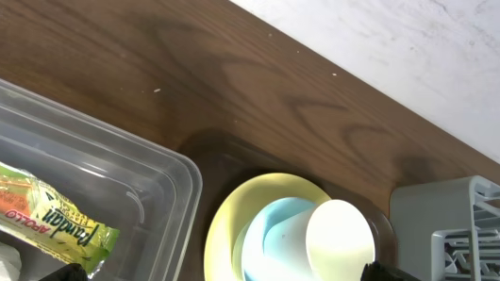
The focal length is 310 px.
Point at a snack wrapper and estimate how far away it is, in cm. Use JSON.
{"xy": [20, 204], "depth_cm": 22.7}
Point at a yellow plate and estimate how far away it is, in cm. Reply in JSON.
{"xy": [227, 235], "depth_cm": 30.9}
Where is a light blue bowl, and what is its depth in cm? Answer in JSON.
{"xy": [283, 273], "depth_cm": 28.3}
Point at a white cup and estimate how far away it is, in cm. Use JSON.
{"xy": [339, 242], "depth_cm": 26.4}
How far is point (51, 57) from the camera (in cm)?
28.8
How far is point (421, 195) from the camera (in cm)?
39.2
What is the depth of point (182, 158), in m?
0.206
